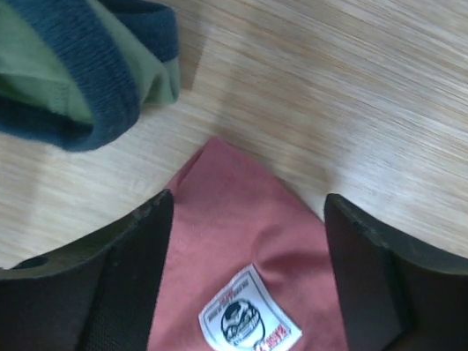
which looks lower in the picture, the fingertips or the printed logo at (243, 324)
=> the printed logo at (243, 324)
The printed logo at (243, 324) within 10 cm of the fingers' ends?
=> yes
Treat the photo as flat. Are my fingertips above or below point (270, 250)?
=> above
